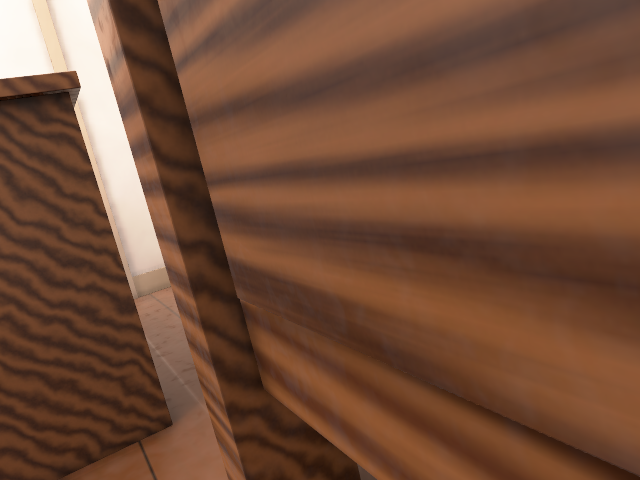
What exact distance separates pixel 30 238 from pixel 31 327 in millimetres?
159

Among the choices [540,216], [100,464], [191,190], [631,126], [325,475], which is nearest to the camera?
[631,126]

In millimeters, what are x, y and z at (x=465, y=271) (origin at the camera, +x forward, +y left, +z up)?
(211, -64, -14)

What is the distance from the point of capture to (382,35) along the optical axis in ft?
0.697

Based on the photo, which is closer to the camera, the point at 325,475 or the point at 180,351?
the point at 325,475

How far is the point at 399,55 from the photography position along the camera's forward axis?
20.7 cm

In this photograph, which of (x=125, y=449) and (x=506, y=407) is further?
(x=125, y=449)

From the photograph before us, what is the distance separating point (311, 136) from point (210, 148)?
18.7 centimetres

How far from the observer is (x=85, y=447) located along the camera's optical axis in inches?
35.75

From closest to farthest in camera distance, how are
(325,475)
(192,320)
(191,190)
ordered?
1. (191,190)
2. (192,320)
3. (325,475)

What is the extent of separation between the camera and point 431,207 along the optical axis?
8.56 inches

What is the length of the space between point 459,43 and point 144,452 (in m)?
0.958

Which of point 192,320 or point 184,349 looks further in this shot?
point 184,349

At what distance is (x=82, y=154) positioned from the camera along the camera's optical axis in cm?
87.9

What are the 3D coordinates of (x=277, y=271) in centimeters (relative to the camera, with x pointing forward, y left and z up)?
(39.4, 3.5, -2.6)

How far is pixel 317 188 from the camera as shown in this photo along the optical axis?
300mm

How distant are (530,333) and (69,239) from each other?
0.875 metres

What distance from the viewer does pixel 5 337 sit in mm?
834

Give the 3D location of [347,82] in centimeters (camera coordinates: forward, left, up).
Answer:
(24.3, -1.4, 8.0)

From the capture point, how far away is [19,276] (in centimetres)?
84.0

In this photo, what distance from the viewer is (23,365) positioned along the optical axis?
33.46 inches

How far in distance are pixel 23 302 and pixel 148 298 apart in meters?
1.335

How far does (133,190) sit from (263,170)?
2.000 metres
